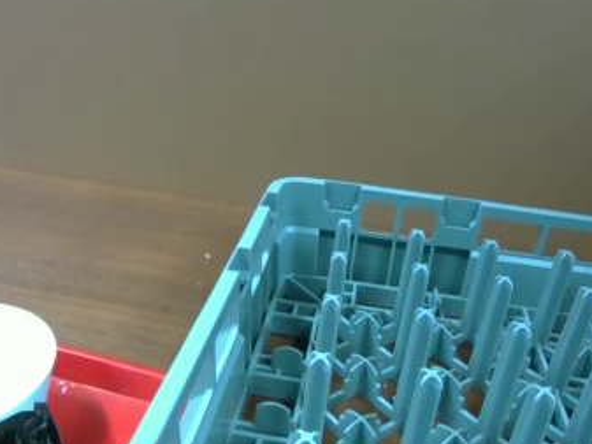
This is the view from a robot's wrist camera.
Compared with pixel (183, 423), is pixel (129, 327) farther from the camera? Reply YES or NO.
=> YES
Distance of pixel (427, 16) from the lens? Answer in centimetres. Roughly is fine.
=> 54
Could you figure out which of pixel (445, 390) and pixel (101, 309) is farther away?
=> pixel (101, 309)
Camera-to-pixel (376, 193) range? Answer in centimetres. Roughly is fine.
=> 45
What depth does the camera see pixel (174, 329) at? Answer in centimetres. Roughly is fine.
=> 43
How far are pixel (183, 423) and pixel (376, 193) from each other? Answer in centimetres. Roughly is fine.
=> 25
